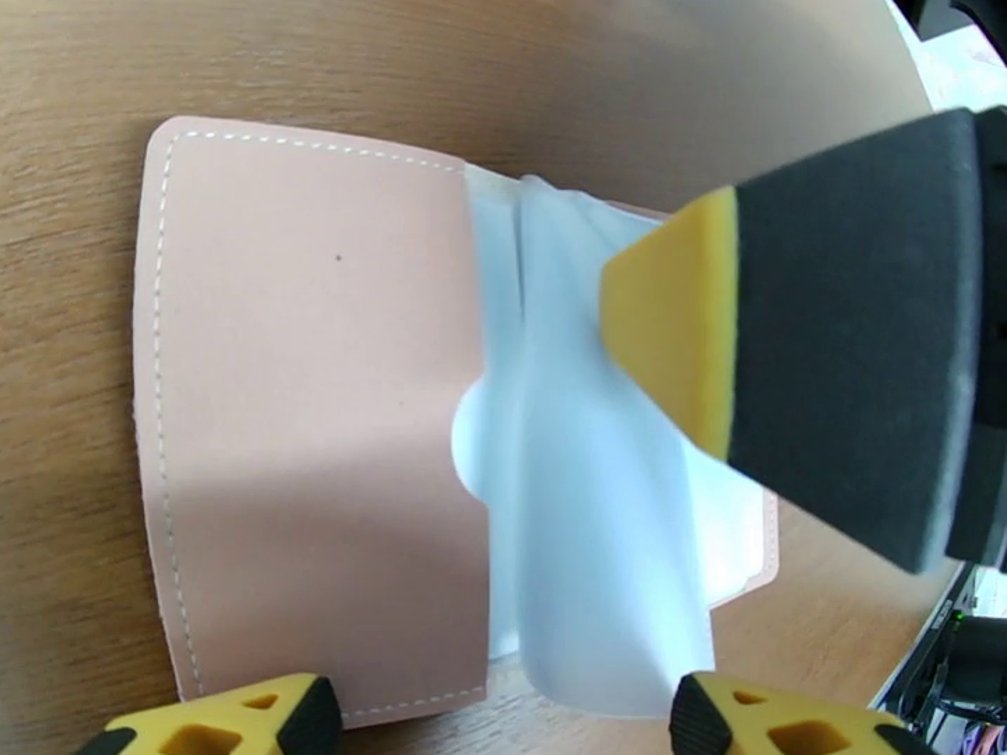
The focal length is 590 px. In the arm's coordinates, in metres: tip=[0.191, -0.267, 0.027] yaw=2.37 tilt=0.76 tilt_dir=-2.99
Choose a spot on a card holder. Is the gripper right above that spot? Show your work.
Card holder: at (315, 413)
Spot straight below the gripper: (480, 666)
Gap right in the picture ≈ -0.032 m
Gap up in the picture ≈ 0.047 m
Picture right, in the arm's axes = (cos(yaw), sin(yaw)) = (cos(2.37), sin(2.37)) = (-0.717, 0.697)
Picture up, in the arm's axes = (-sin(yaw), cos(yaw)) = (-0.697, -0.717)
Move = gap right · picture right + gap up · picture up = -0.032 · (-0.717, 0.697) + 0.047 · (-0.697, -0.717) = (-0.010, -0.056) m
Target = tip + move = (0.191, -0.267) + (-0.010, -0.056) = (0.181, -0.323) m
Length of the move = √((-0.010)² + (-0.056)²) = 0.057 m
Lined up (within 0.02 m)? 0.057 ≥ 0.02, so no
